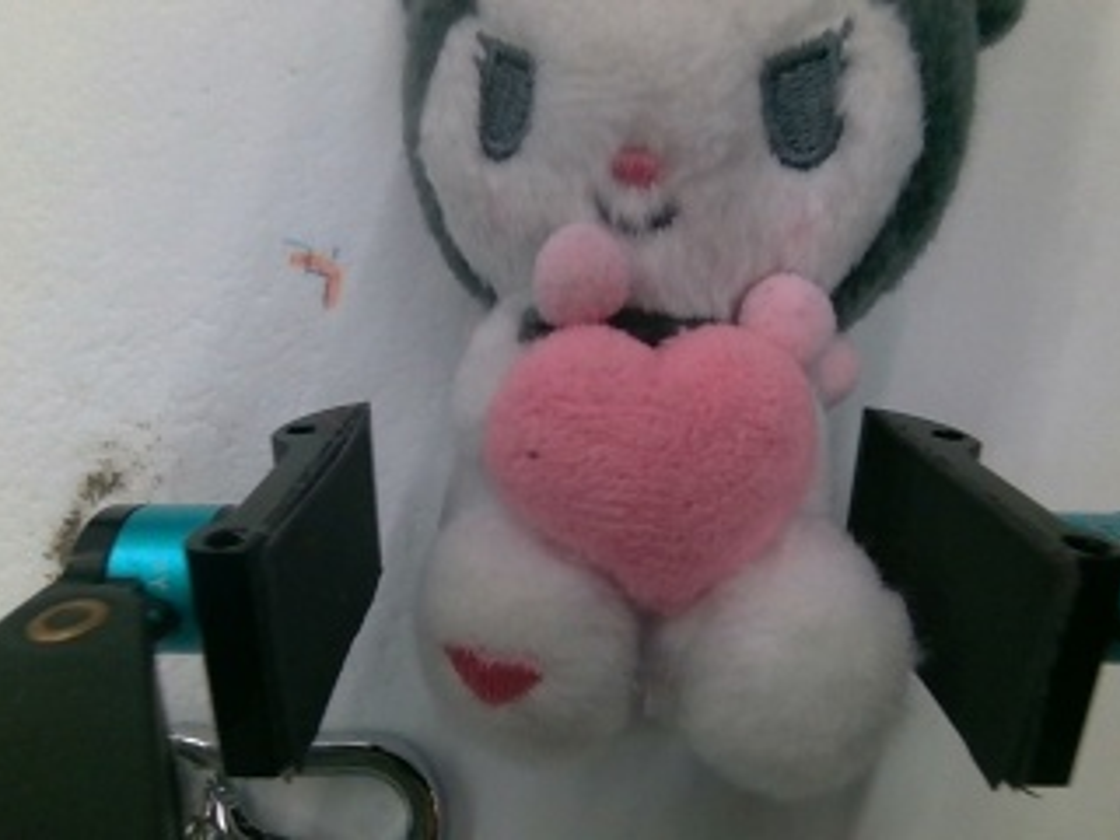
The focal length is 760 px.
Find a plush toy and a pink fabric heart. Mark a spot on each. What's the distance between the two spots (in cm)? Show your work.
Plush toy: at (684, 155), depth ~ 7.1 cm
Pink fabric heart: at (649, 446), depth ~ 6.3 cm
Gap across the image ~ 2.7 cm
Depth gap = 7.1 - 6.3 = 0.8 cm
Total distance = sqrt(gap across the image**2 + depth gap**2) = sqrt(2.7**2 + 0.8**2) = 2.8 cm
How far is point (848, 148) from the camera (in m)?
0.07
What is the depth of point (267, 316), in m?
0.12
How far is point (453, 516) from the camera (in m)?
0.07
